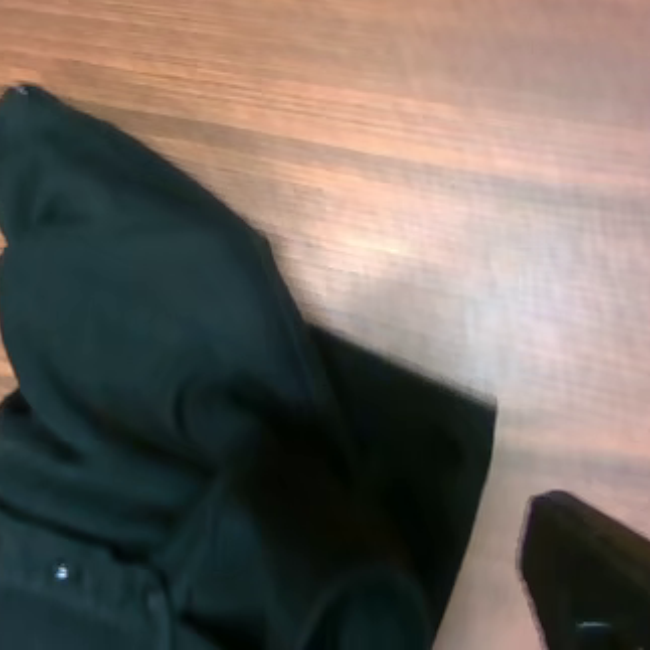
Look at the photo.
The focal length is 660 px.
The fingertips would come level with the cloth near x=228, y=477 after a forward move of 12 cm.
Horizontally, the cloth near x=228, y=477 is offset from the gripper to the left.
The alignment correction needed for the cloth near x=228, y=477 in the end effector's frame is 1 cm left and 9 cm down.
